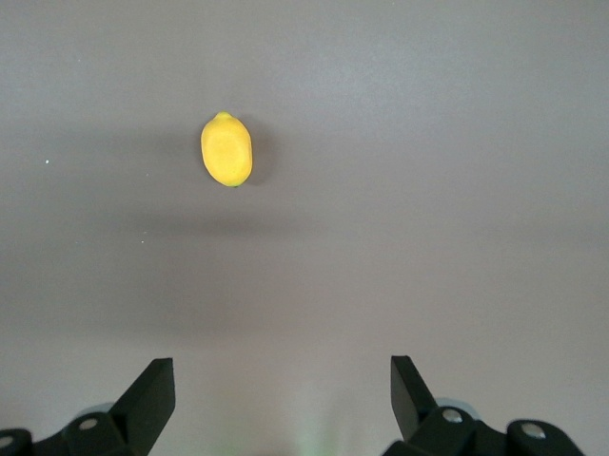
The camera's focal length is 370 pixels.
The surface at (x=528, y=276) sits 55.6 centimeters from the camera.
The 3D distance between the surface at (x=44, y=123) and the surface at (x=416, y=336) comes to 61.0 centimeters.
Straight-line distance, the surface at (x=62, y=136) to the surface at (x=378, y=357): 55.9 centimeters.
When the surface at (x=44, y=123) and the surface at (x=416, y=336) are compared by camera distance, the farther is the surface at (x=416, y=336).
